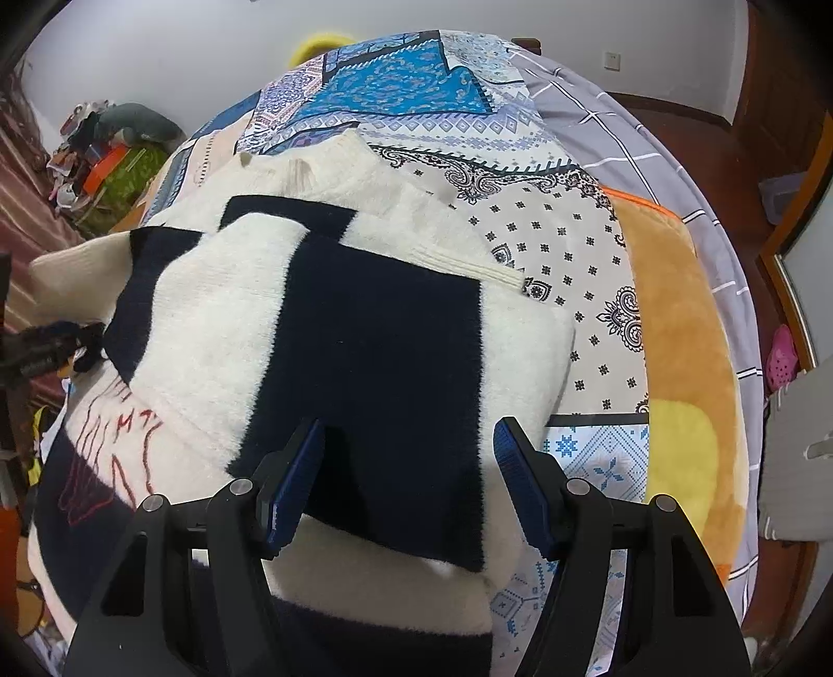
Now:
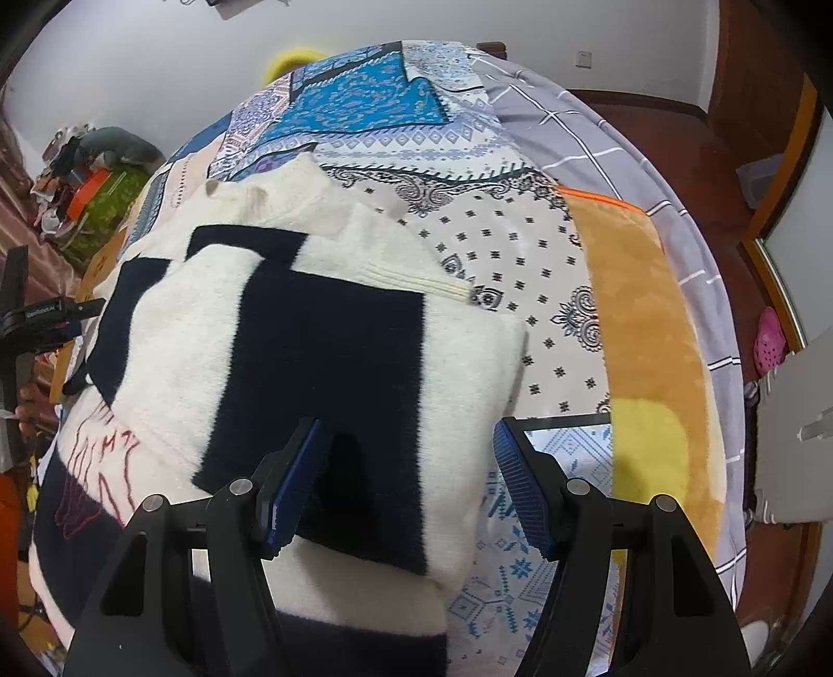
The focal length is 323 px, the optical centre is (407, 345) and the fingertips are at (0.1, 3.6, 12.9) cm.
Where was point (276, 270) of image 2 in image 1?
[325, 243]
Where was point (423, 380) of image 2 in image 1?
[483, 369]
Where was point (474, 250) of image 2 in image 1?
[523, 241]
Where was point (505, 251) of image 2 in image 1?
[554, 245]
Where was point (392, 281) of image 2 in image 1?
[445, 266]
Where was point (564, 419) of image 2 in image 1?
[606, 417]
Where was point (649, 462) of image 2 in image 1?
[681, 464]
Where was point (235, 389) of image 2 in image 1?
[278, 369]
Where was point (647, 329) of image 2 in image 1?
[683, 334]
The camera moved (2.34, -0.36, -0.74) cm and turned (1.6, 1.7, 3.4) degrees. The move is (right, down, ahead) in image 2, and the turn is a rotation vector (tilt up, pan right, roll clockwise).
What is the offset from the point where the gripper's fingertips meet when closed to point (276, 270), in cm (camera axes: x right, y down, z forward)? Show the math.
In image 1: (325, 243)
Lens distortion: too large to triangulate
Depth ≈ 17.3 cm
Right of the camera ≈ -7.6 cm
Down from the camera ≈ -4.4 cm
From the fingertips = (right, down, depth) - fingertips = (-7.6, -4.4, 17.3) - (0.1, 3.6, 12.9) = (-7.7, -8.0, 4.4) cm
Between the fingers? no
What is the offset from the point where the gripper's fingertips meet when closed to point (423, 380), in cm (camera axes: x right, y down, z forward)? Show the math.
In image 1: (483, 369)
Lens distortion: small
With the camera's turn undone = (483, 369) rotated by (-1.6, -1.7, -3.4) degrees = (475, 374)
Disparity in x = 475 - 423 = 52 px
Pixels from centre = 475 - 407 = 68 px
Depth = (focal length · move right - pixels from centre · move ahead) / disparity = (323 · 2.34 - 68 · (-0.74)) / 52 = (755.82 - (-50.32)) / 52 = 806.14 / 52 = 15.5 cm
Right of the camera = (x - centre x) · depth / focal length = (423 - 407) · 15.5 / 323 = 0.8 cm
Down from the camera = (y - centre y) · depth / focal length = (380 - 345) · 15.5 / 323 = 1.7 cm
From the fingertips = (right, down, depth) - fingertips = (0.8, 1.7, 15.5) - (0.1, 3.6, 12.9) = (0.7, -1.9, 2.6) cm
Between the fingers? no
